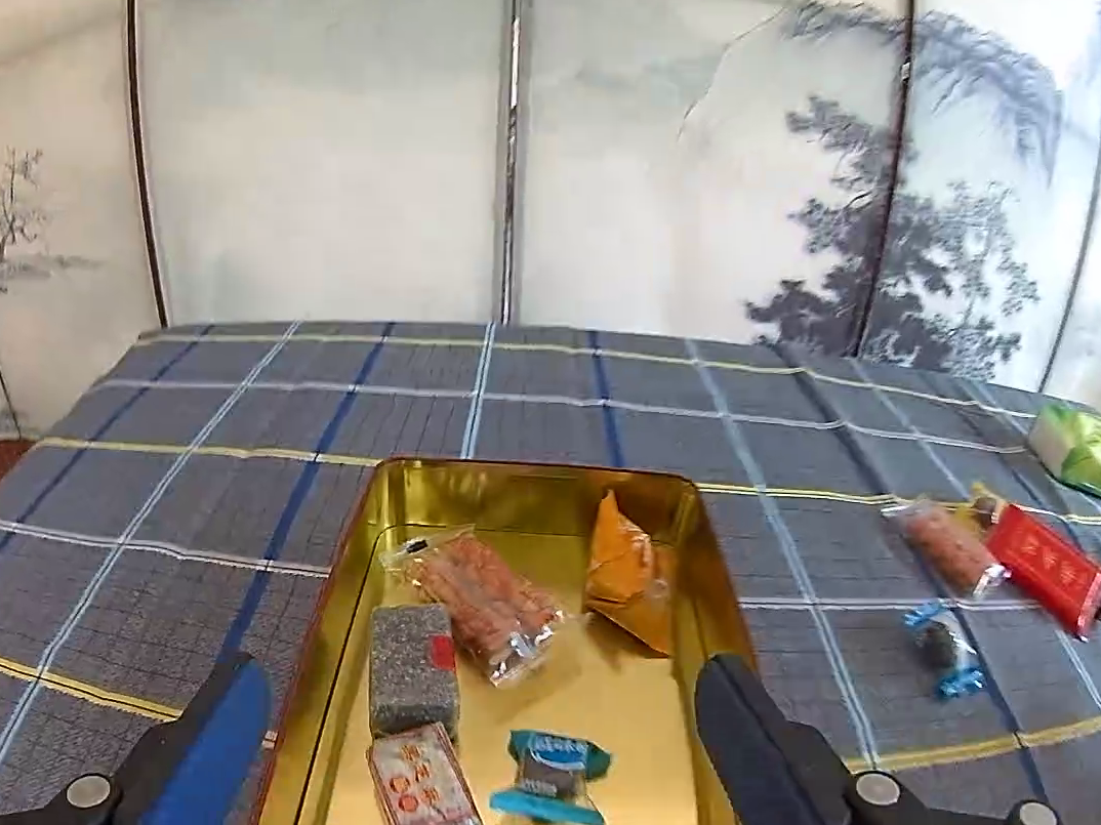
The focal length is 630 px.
1. Scrolling through this picture from its lower end, which of the grey block snack located at x=413, y=682 or the orange pack located at x=944, y=547 do you come across first?
The grey block snack
2. With the gripper at the image centre, which of its sides is more likely to bump the orange pack located at x=944, y=547, left or right?
Right
3. Which direction, left or right from the camera's perspective, does the orange pouch located at x=626, y=574 travel if someone pushes it directly toward the red-printed packet located at x=423, y=791?
Left
4. Loading items starting from the right side of the image, is the orange pouch located at x=626, y=574 loaded before or after the orange pack located at x=944, y=547?
After
